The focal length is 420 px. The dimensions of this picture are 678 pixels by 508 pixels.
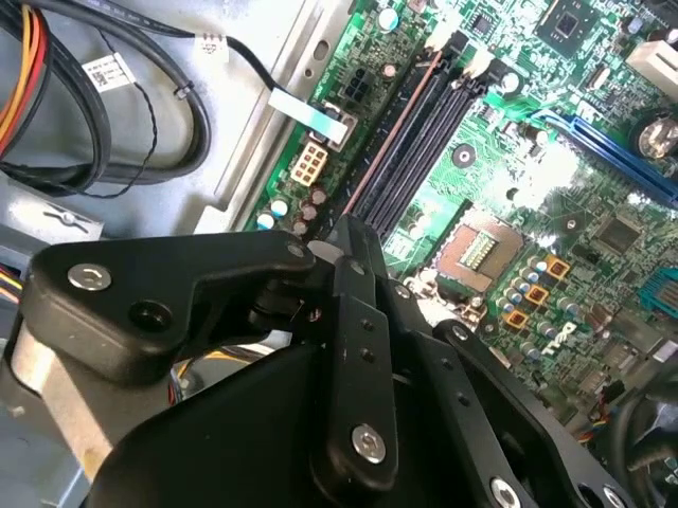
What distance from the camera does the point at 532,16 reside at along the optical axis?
187 mm

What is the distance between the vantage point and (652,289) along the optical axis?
9.62 inches

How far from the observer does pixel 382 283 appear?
12.3cm

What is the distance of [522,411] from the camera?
9.3cm

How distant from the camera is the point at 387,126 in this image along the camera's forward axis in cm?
18.3

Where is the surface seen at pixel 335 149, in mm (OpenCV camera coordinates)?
(-1, -48, 195)

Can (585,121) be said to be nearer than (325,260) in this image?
No

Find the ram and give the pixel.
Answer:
(400,121)

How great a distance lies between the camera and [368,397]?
0.071 meters

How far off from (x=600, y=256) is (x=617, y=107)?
80 millimetres

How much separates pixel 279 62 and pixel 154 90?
61 millimetres

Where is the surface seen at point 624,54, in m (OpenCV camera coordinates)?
(0.136, -0.094, 0.196)

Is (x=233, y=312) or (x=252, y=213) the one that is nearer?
(x=233, y=312)

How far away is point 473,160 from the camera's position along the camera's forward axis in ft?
0.691

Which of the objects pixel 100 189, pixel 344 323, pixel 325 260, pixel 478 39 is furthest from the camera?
pixel 100 189

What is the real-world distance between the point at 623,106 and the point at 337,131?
14.6cm

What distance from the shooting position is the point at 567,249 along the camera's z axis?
0.235 meters

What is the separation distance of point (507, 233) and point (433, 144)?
0.067 meters
